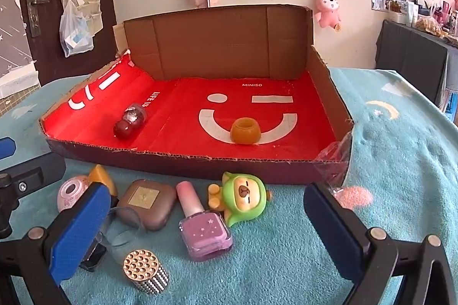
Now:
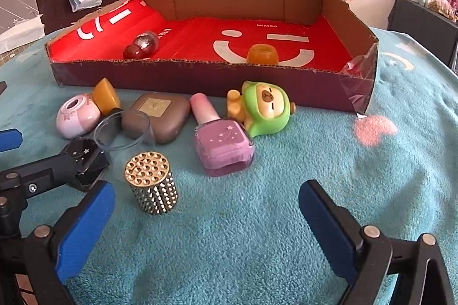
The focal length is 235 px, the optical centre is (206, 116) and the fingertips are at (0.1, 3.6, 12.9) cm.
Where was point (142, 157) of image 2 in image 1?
[136, 255]
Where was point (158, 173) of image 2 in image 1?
[150, 270]
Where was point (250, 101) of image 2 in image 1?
[228, 198]
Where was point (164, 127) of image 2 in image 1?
[154, 218]
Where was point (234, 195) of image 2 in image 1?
[215, 278]
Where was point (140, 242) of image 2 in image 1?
out of view
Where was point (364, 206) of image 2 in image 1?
[329, 283]
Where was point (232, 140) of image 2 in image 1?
[212, 234]
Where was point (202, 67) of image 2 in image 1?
[185, 160]
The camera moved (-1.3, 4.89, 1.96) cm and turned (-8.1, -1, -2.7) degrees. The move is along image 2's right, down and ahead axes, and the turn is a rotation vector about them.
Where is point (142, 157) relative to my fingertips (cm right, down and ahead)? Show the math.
In image 1: (136, 255)
Lens distortion: too large to triangulate
Estimated depth ~ 13.0 cm
Right of the camera = (x - centre x) * depth / focal length = (142 - 206) * 13.0 / 235 = -3.5 cm
Down from the camera = (y - centre y) * depth / focal length = (157 - 116) * 13.0 / 235 = 2.3 cm
Offset = (right, down, depth) - fingertips = (-3.5, 2.3, 13.0) - (0.1, 3.6, 12.9) = (-3.6, -1.3, 0.1) cm
Between the fingers? maybe
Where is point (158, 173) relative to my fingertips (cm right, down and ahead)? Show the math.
In image 1: (150, 270)
Lens distortion: too large to triangulate
Estimated depth ~ 12.0 cm
Right of the camera = (x - centre x) * depth / focal length = (158 - 206) * 12.0 / 235 = -2.5 cm
Down from the camera = (y - centre y) * depth / focal length = (173 - 116) * 12.0 / 235 = 2.9 cm
Offset = (right, down, depth) - fingertips = (-2.5, 2.9, 12.0) - (0.1, 3.6, 12.9) = (-2.6, -0.7, -0.9) cm
Between the fingers? maybe
